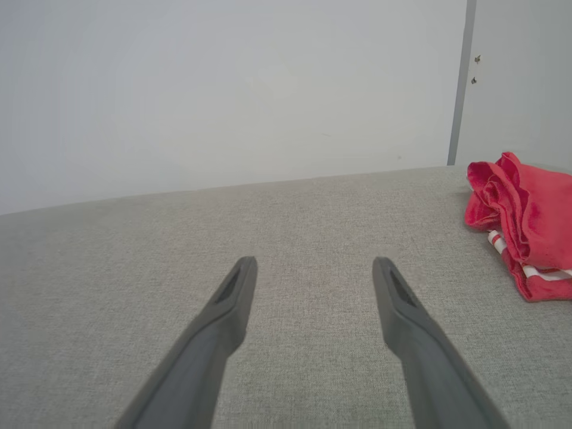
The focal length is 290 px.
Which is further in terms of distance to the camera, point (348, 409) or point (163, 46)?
point (163, 46)

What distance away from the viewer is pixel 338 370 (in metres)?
0.178

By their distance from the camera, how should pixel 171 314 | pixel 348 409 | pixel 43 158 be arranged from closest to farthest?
pixel 348 409 < pixel 171 314 < pixel 43 158

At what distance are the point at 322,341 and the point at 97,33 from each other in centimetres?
64.4

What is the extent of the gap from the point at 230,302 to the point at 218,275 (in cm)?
18.6

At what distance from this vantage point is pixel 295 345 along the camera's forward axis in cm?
19.7

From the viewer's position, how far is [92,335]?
0.780ft

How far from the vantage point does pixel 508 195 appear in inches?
9.34

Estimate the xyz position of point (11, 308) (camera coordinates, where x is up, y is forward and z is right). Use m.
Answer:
(-0.088, 0.288, -0.258)

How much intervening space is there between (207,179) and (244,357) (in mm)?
523

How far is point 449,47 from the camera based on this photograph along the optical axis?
18.83 inches

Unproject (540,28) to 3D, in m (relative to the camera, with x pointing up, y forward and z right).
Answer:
(0.341, 0.480, 0.462)

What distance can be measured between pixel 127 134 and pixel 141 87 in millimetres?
108

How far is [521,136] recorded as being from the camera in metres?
0.578

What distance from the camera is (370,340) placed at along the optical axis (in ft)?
0.622

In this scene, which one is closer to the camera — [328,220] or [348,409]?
[348,409]

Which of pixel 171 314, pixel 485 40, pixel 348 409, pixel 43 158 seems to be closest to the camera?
pixel 348 409

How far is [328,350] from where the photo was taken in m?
0.190

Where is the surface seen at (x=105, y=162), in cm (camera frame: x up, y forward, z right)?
(11.4, 68.0, -39.7)

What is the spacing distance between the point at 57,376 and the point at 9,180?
0.754 m

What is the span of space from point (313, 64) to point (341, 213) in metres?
0.337

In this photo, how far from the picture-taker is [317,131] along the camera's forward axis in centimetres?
58.2
